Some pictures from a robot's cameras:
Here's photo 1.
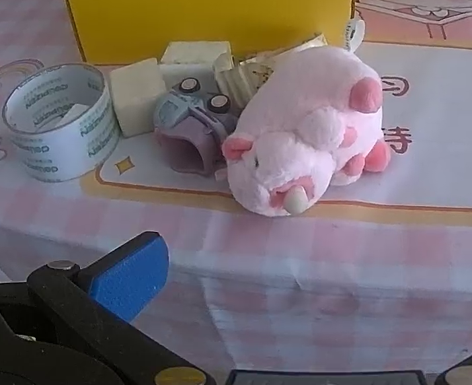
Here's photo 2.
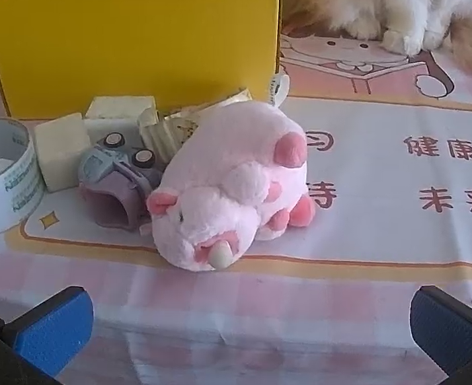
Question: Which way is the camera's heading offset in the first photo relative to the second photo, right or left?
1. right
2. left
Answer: 2. left

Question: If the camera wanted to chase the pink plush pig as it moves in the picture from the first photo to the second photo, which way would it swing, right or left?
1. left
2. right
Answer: 1. left

